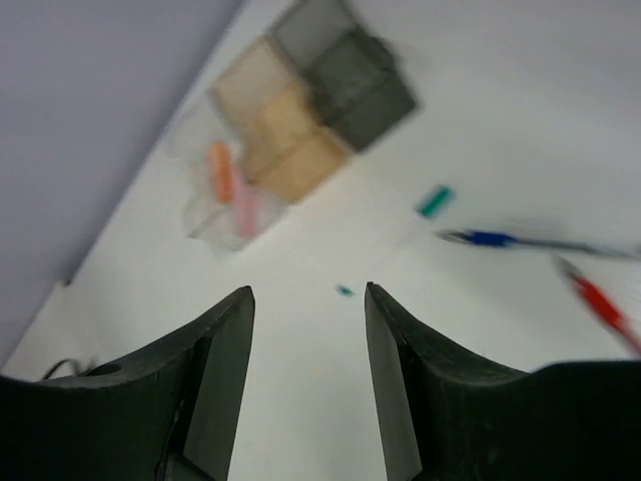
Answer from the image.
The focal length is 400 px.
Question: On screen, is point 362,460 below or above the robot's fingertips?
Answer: below

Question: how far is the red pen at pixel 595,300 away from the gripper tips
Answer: 193 mm

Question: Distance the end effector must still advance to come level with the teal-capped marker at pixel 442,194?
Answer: 152 mm

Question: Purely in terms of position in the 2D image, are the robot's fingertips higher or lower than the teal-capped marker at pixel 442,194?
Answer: lower

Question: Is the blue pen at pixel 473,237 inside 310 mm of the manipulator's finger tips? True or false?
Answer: true

